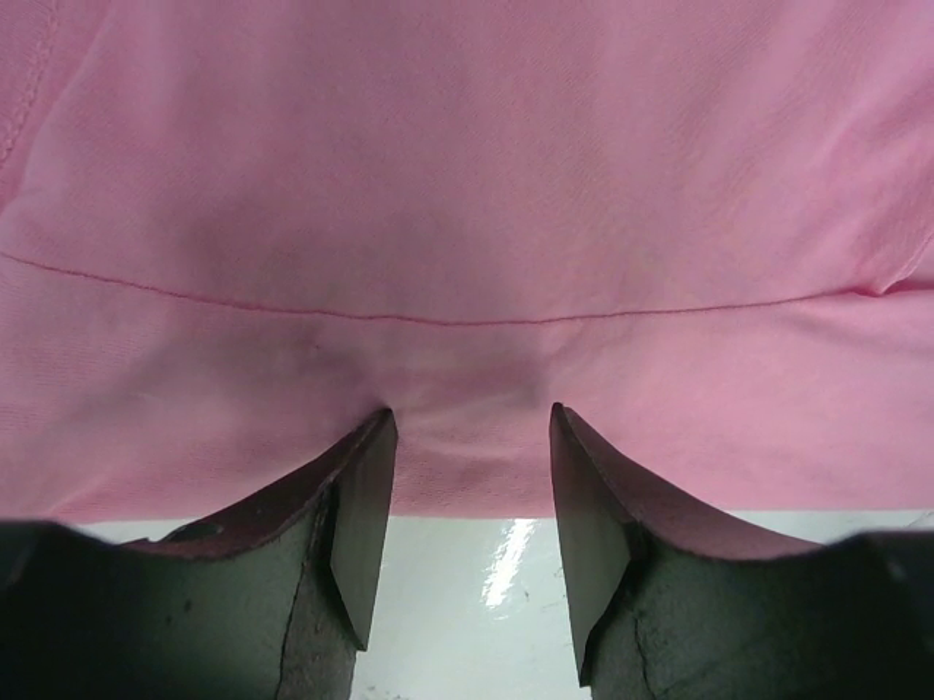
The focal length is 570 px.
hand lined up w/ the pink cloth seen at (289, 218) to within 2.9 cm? nope
